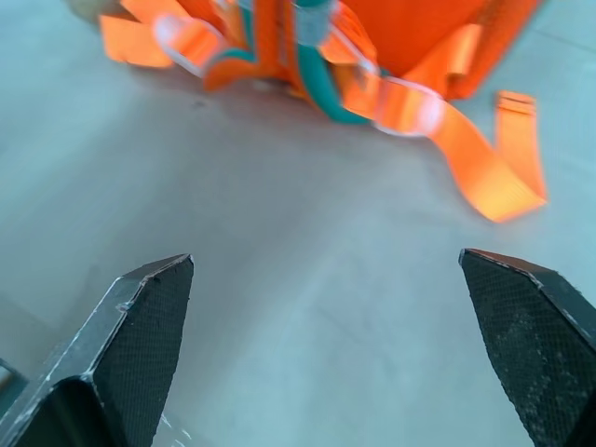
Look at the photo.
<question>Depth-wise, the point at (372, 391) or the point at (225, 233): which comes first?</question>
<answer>the point at (372, 391)</answer>
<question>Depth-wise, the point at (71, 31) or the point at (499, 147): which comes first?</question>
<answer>the point at (499, 147)</answer>
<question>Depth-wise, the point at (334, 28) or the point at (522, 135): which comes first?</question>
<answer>the point at (334, 28)</answer>
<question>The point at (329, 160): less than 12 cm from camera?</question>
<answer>no</answer>
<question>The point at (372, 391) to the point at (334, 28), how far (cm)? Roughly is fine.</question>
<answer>17 cm</answer>
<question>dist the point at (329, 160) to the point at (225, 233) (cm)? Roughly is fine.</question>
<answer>7 cm</answer>
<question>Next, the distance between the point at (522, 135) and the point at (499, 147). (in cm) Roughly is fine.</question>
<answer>2 cm</answer>
